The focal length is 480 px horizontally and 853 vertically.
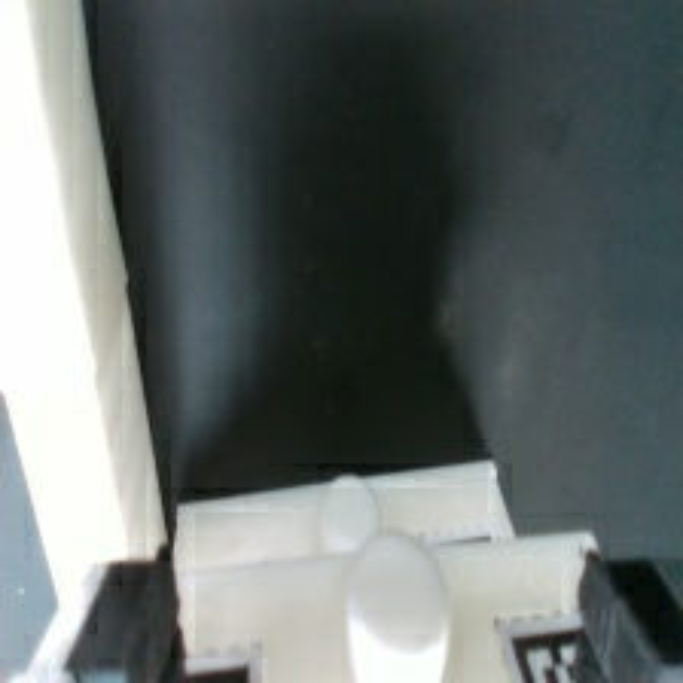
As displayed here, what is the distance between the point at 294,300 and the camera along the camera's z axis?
0.493 ft

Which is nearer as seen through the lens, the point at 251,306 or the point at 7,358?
the point at 7,358

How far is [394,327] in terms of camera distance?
0.16 metres

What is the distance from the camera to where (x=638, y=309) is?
0.17 m

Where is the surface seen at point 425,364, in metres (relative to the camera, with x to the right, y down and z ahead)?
(0.027, 0.005, 0.162)

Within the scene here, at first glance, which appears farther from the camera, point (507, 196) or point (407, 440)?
point (407, 440)

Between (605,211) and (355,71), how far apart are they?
0.09 metres

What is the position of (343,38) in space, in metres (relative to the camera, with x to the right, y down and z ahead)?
(-0.001, -0.045, 0.130)

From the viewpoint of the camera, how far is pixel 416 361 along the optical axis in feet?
0.53

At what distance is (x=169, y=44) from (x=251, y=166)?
2.7cm

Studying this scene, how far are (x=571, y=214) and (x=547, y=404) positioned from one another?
0.04 meters

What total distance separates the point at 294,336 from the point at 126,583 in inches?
3.23

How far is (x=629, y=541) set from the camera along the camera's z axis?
19.8 cm

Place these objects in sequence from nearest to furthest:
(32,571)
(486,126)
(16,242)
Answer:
1. (16,242)
2. (486,126)
3. (32,571)

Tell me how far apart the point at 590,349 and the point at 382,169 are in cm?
8.4

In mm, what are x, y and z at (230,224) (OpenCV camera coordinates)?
(-34, -18, 141)

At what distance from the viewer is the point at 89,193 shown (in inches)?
4.81

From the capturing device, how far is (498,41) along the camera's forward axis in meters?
0.14

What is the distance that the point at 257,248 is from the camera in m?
0.14

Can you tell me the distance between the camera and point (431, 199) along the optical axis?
14.6cm

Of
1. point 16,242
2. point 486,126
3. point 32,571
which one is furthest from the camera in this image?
point 32,571

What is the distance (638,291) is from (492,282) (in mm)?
52
